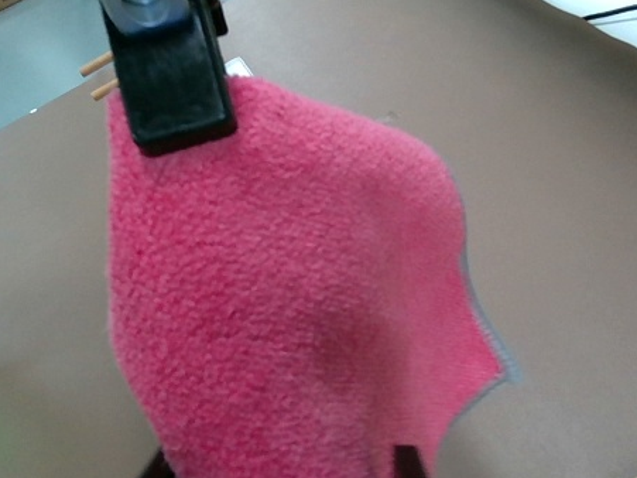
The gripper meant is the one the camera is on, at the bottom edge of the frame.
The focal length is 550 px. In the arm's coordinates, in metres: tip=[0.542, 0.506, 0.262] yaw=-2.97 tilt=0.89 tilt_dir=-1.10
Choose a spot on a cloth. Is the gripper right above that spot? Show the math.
Cloth: at (283, 311)
Going straight down, the gripper lands at: (292, 470)
Gap right in the image ≈ 0.021 m
Gap up in the image ≈ 0.015 m
Image right, in the arm's axes = (cos(yaw), sin(yaw)) = (cos(-2.97), sin(-2.97)) = (-0.985, -0.171)
Image up, in the arm's axes = (-sin(yaw), cos(yaw)) = (0.171, -0.985)
Move = gap right × image right + gap up × image up = 0.021 × (-0.985, -0.171) + 0.015 × (0.171, -0.985) = (-0.018, -0.018) m
New position = tip + move = (0.542, 0.506) + (-0.018, -0.018) = (0.524, 0.488) m
Length of the move = √((-0.018)² + (-0.018)²) = 0.025 m
Lined up (within 0.02 m)? 0.025 ≥ 0.02, so no
